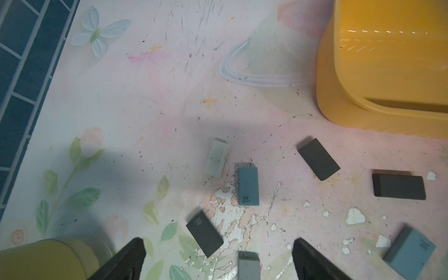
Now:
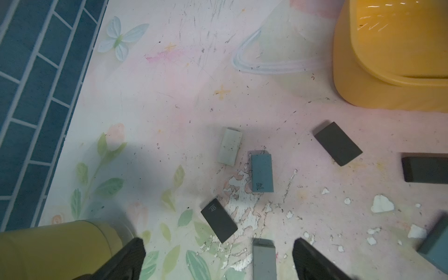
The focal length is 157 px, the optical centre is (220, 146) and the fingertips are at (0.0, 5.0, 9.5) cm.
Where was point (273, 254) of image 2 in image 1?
[258, 267]
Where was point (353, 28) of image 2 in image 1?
[336, 54]
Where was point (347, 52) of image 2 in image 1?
[329, 74]
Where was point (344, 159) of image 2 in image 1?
[325, 174]
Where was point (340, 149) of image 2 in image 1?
[321, 165]
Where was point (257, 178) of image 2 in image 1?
[243, 191]
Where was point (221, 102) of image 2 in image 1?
[208, 111]
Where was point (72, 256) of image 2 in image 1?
out of view
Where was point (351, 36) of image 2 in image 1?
[335, 62]
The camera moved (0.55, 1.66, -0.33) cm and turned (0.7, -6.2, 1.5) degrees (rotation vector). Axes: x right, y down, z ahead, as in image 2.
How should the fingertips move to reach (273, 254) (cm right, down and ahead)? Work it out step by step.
Same point in image 1: (258, 267)
Lens distortion: small, but non-square pixels can throw off triangulation
Depth ≈ 17.5 cm
Right of the camera ≈ 5.9 cm
Down from the camera ≈ 11.3 cm
From the fingertips = (right, down, depth) − fingertips = (5.9, 11.3, 17.5) − (0.0, 5.0, 9.5) = (5.9, 6.3, 8.0) cm
Between the fingers? no
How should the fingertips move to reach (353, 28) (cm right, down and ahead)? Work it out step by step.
Same point in image 1: (336, 54)
Lens distortion: small, but non-square pixels can throw off triangulation
Depth ≈ 14.8 cm
Right of the camera ≈ 12.5 cm
Down from the camera ≈ -10.4 cm
From the fingertips = (right, down, depth) − fingertips = (12.5, -10.4, 14.8) − (0.0, 5.0, 9.5) = (12.5, -15.4, 5.3) cm
Between the fingers? no
